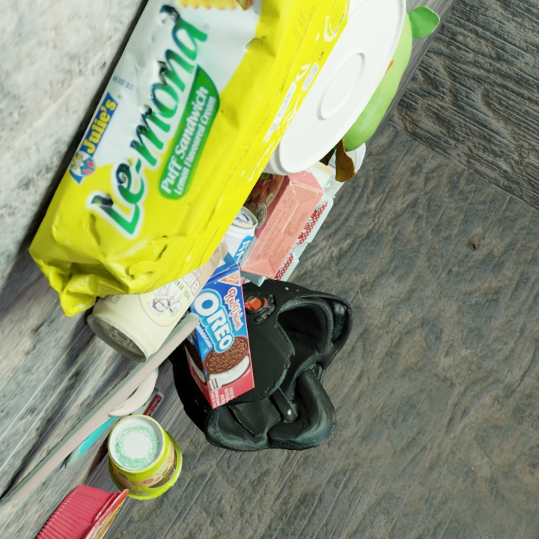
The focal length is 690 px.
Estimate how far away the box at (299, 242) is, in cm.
101.5
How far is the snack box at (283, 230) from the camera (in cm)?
85.6
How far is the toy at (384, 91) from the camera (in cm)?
89.8
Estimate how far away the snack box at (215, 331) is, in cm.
68.3
